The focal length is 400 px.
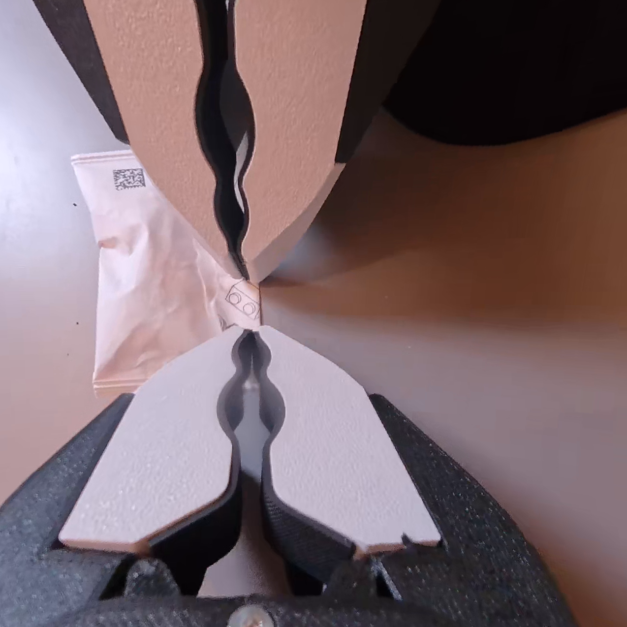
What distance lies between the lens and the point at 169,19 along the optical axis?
90 millimetres

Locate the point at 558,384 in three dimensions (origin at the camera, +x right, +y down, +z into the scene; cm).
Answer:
(7.9, 2.5, 14.3)

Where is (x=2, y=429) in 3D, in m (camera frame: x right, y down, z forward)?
(-0.124, 0.047, 0.136)

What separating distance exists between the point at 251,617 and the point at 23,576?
0.035m

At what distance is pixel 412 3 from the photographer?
86 millimetres

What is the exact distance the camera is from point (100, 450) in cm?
7.2

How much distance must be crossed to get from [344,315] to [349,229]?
33 mm

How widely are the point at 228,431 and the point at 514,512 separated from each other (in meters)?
0.100

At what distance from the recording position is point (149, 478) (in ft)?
0.220

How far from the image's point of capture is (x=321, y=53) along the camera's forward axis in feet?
0.303

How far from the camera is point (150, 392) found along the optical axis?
0.292 feet

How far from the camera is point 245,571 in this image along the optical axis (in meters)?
0.127

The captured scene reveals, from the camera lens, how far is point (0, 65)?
0.564 ft

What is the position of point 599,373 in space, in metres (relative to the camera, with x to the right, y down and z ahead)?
(0.091, 0.022, 0.144)

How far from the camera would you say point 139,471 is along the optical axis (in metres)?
0.068
